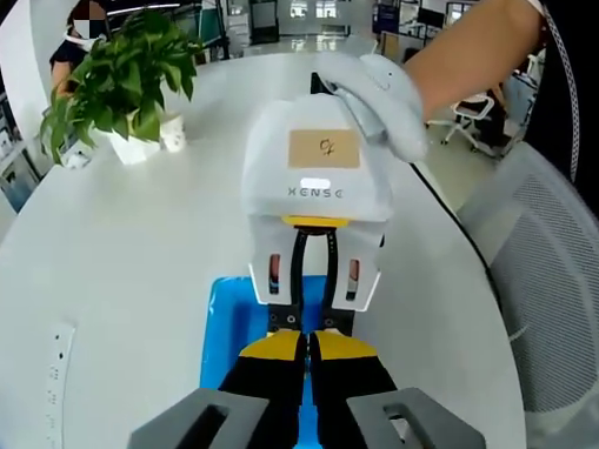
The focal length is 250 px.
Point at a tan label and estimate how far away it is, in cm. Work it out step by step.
Position in the image: (313, 148)
Edges: (288, 148), (358, 148)
Span in the image = 358 - 288 = 70 px
Actual span: about 2.6 cm
Distance from the camera = focal length * actual span / span in the image = 250 * 2.6 / 70 = 9.3 cm
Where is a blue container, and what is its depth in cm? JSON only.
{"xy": [237, 319], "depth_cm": 23.9}
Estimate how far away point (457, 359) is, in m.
0.200
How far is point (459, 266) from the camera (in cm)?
27.9
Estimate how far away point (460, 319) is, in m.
0.231
